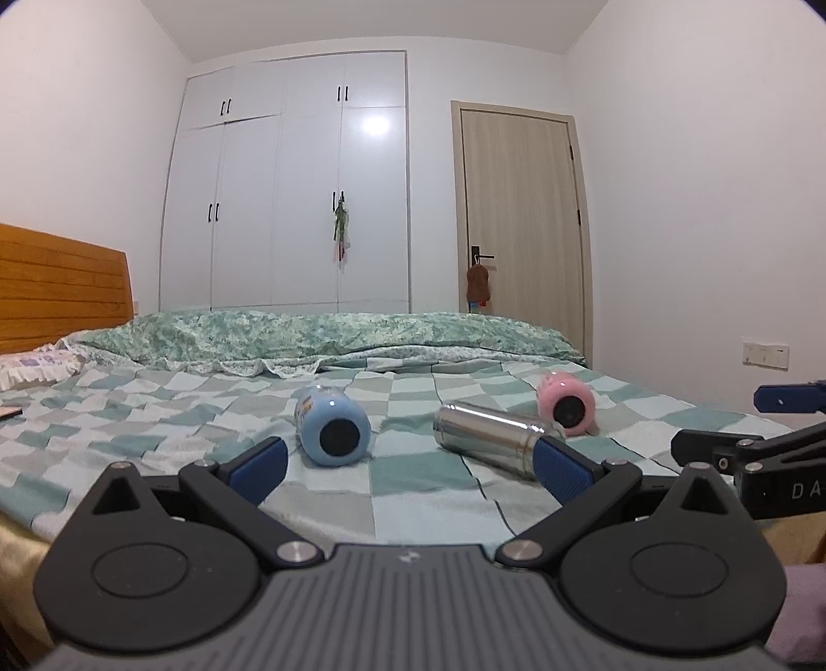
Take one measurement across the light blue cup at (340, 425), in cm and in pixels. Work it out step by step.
True size ~ 8.5 cm
Opposite edges: (296, 425), (370, 425)
Size in the image = 370 - 296 = 74 px
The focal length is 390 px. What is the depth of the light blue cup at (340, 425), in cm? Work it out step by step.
Depth = focal length * true size / size in the image = 390 * 8.5 / 74 = 44.8 cm
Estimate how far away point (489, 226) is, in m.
2.338
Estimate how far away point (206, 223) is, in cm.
222.8
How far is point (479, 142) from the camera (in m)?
2.301
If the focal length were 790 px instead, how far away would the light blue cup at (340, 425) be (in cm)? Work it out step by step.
Depth = focal length * true size / size in the image = 790 * 8.5 / 74 = 90.7 cm
